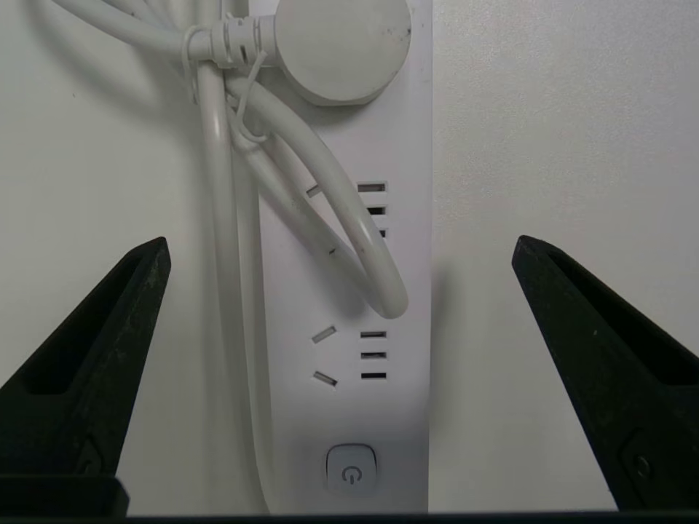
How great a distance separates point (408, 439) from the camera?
0.14m

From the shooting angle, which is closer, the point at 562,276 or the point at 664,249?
the point at 562,276

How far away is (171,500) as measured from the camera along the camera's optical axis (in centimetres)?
17.9

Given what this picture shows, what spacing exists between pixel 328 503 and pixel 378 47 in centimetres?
13.0

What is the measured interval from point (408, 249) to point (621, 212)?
0.09 meters

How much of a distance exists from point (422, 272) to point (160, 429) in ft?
0.39

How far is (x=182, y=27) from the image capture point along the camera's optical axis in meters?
0.15

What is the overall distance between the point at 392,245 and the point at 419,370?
0.126 feet

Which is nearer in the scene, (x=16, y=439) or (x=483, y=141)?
(x=16, y=439)

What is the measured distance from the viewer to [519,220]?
16.6 centimetres

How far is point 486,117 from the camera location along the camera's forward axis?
0.16m

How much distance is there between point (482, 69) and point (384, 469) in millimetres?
131

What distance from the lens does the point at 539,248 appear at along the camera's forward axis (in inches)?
4.81

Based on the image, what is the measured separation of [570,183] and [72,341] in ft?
0.51

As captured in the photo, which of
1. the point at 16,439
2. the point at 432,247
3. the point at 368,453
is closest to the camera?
the point at 16,439

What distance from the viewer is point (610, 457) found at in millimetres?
91

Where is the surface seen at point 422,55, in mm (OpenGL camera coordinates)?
(18, 53, -123)

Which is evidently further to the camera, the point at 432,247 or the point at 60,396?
the point at 432,247

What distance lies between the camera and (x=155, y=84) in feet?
0.49

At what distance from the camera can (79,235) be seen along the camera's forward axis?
0.518ft

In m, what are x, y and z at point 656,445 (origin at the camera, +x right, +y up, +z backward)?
(0.049, -0.030, -0.079)

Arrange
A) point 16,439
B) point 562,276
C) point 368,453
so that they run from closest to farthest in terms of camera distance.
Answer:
point 16,439, point 562,276, point 368,453

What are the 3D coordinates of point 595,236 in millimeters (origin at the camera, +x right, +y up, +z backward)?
(84, 9, -168)
